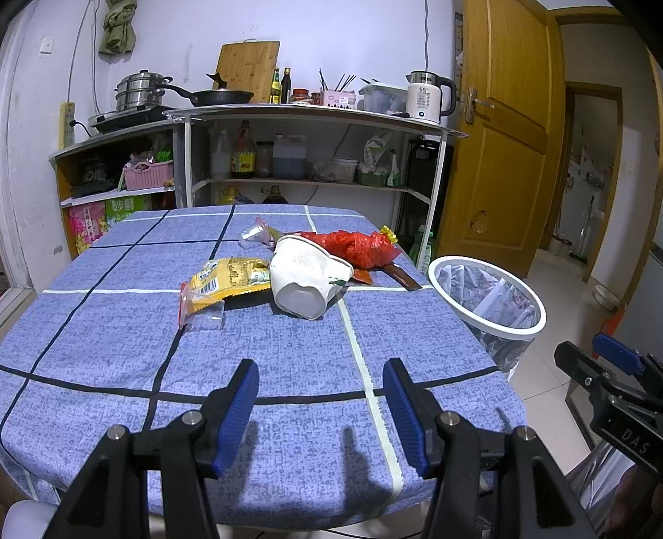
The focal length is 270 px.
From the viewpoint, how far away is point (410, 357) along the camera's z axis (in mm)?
234

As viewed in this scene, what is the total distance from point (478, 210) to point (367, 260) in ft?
3.672

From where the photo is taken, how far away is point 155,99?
850mm

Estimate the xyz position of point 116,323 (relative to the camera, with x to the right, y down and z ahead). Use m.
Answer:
(-0.223, 0.051, 0.215)

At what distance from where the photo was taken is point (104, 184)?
0.855m

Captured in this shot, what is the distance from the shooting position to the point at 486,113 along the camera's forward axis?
3.151 ft

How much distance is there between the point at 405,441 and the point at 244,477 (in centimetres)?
10.7

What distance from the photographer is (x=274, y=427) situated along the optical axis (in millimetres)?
156

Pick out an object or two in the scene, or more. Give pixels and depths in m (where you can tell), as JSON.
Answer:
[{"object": "crumpled red plastic bag", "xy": [355, 248], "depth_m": 0.358}, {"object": "brown strip", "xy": [401, 277], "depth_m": 0.362}, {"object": "clear wrapper", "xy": [255, 232]}, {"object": "kitchen shelf", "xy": [306, 117], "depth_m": 0.992}, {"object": "yellow snack wrapper", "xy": [224, 283], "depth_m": 0.259}, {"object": "table", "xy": [115, 334], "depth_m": 0.200}]

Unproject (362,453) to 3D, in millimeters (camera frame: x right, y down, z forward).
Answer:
(21, 117, 146)

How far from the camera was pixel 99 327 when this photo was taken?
20.2 centimetres

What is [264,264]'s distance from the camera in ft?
0.974

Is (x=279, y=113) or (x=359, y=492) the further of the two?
(x=279, y=113)

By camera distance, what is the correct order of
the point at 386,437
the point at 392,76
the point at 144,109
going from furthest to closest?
the point at 392,76 → the point at 144,109 → the point at 386,437

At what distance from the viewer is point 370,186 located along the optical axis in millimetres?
1271

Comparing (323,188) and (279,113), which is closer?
(279,113)

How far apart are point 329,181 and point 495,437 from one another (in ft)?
4.163

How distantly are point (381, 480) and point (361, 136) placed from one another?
4.781ft
